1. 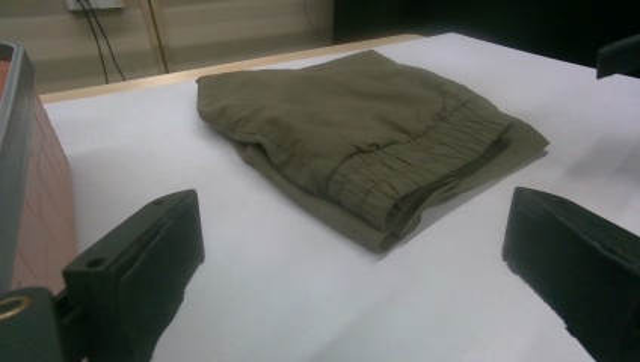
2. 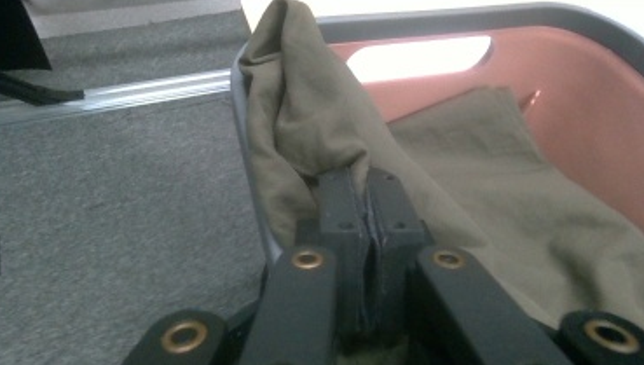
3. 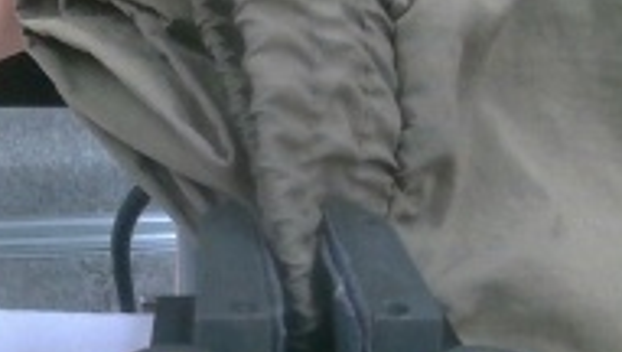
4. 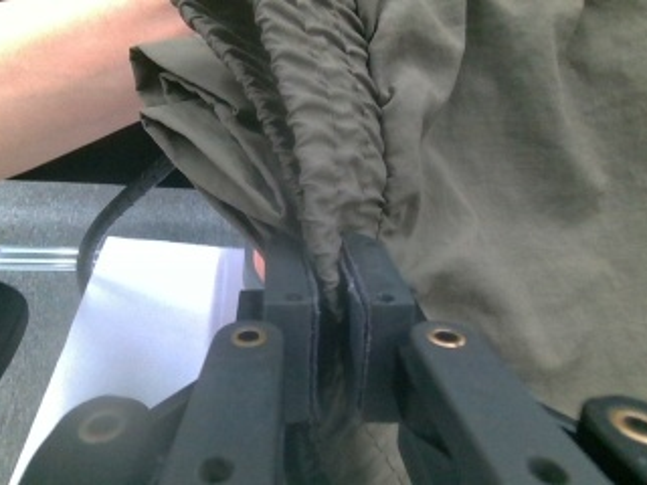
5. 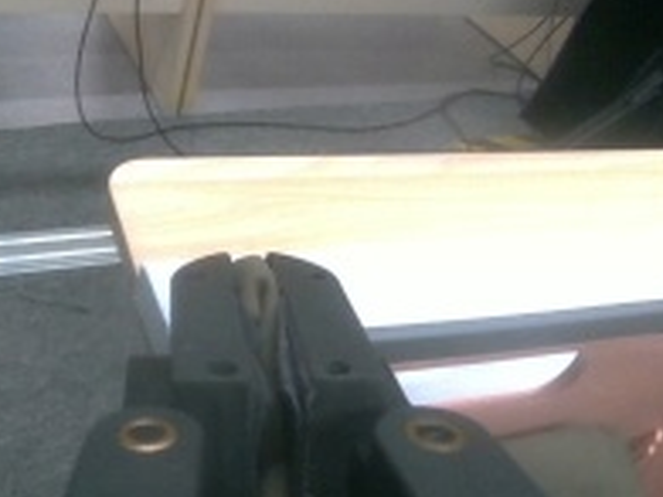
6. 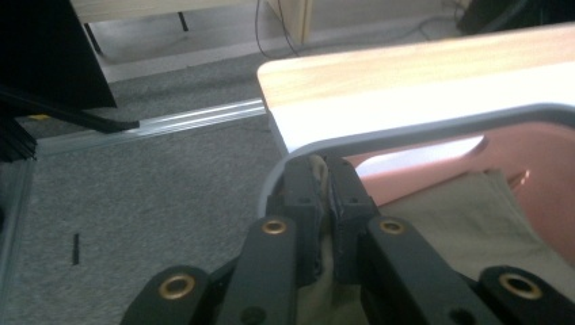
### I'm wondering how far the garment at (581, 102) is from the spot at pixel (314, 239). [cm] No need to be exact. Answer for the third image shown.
12

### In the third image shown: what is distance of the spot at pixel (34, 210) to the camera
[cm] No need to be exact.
118

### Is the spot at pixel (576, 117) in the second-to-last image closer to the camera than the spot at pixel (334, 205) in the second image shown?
no

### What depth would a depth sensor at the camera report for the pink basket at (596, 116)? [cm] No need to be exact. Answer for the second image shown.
20

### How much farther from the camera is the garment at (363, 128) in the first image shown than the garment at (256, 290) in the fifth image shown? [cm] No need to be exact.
15

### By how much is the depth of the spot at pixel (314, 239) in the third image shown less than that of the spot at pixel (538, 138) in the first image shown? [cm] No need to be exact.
19

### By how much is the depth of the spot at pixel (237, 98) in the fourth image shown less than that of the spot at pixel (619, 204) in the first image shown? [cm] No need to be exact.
12

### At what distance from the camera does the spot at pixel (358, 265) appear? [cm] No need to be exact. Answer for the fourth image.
9

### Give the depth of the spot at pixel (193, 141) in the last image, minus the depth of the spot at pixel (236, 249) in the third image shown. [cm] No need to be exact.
98

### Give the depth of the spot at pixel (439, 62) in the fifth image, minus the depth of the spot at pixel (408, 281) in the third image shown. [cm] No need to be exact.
209

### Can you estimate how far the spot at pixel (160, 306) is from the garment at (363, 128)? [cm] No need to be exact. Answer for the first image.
21

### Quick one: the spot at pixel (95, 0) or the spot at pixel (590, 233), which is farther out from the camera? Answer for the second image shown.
spot at pixel (95, 0)

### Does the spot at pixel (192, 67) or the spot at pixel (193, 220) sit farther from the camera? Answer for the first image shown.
spot at pixel (192, 67)

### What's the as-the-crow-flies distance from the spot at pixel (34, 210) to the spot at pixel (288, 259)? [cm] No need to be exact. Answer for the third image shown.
119

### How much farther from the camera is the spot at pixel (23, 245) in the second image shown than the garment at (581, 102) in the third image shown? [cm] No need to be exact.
63

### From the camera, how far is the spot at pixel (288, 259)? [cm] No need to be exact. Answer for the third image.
10

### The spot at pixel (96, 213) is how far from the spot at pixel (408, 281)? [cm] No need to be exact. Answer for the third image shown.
118

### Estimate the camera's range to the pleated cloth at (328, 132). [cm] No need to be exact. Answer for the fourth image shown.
11

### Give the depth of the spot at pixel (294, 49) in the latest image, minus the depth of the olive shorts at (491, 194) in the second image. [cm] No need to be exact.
126

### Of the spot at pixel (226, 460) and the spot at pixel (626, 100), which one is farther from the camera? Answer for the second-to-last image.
spot at pixel (626, 100)

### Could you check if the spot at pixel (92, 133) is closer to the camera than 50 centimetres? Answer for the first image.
yes

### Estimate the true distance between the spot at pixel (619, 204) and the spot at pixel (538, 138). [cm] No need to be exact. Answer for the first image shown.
8

